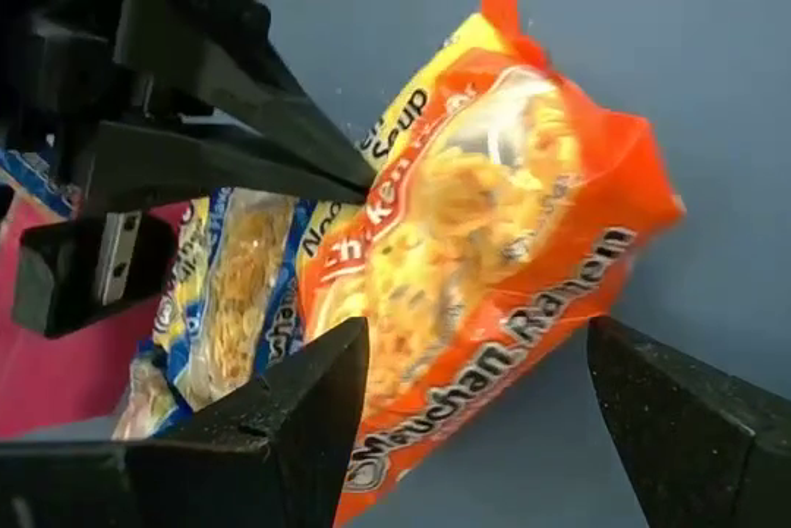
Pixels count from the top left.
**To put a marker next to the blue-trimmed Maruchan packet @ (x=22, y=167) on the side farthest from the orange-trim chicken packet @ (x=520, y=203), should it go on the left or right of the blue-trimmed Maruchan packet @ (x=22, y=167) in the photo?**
Left

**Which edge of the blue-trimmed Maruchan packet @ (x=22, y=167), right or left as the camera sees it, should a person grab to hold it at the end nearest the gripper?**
Right

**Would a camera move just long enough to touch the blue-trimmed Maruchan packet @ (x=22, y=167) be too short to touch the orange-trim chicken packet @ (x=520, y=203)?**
No

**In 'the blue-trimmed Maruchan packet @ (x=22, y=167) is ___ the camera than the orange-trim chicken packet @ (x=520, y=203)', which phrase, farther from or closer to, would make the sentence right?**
Farther from

